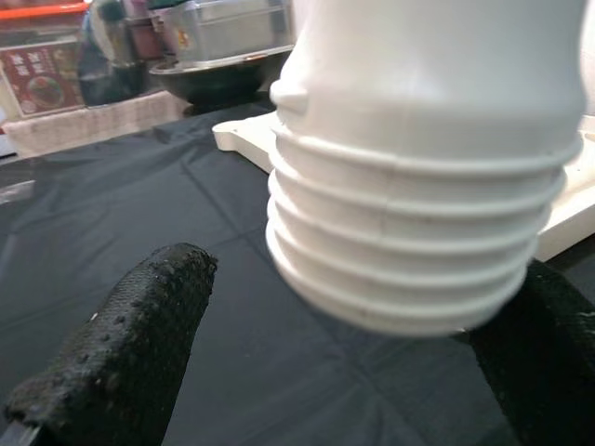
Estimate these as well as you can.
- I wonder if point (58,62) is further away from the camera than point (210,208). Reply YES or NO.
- YES.
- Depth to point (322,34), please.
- Roughly 63 millimeters.
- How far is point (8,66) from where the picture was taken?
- Roughly 1060 millimeters.
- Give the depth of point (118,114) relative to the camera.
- Roughly 1161 millimeters.
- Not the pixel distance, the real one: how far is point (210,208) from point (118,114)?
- Roughly 890 millimeters.
